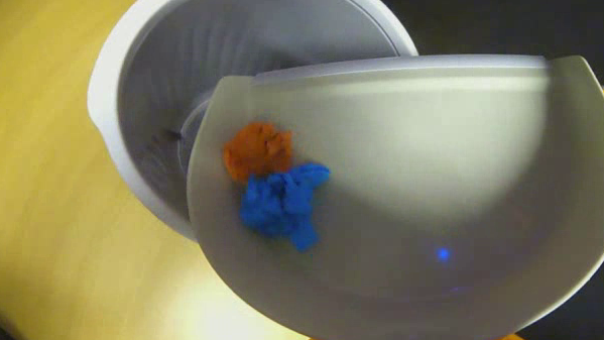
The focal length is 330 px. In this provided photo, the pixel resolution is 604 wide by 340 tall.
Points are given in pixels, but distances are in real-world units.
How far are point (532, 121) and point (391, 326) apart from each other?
5.38 inches

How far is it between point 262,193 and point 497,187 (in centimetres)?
12.5

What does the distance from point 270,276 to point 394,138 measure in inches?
4.01

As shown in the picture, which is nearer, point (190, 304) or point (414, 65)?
point (414, 65)

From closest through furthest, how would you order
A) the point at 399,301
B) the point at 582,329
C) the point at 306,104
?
1. the point at 399,301
2. the point at 306,104
3. the point at 582,329

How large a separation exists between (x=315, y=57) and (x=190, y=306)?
375 mm

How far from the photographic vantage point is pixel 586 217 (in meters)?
0.10

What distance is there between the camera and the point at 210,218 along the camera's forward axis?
0.15 metres

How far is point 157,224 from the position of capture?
1.289 ft

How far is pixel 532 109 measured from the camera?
13.5 cm

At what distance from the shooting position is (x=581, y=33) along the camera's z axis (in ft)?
0.43

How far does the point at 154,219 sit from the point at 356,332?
352 millimetres

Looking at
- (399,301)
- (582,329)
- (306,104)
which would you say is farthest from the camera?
(582,329)

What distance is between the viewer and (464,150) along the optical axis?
0.493ft

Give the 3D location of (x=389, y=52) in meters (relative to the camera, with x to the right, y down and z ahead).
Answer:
(0.064, -0.107, 0.235)

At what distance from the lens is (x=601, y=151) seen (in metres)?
0.10

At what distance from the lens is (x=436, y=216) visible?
0.503 feet

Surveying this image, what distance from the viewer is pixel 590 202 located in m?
0.10

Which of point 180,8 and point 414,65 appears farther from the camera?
point 180,8

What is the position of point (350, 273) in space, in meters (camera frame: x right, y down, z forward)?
(0.022, 0.060, 0.157)

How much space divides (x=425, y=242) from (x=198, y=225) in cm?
11.2

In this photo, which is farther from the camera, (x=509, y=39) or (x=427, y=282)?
(x=509, y=39)

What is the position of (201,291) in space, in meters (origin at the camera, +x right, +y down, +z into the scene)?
(-0.148, 0.177, 0.396)
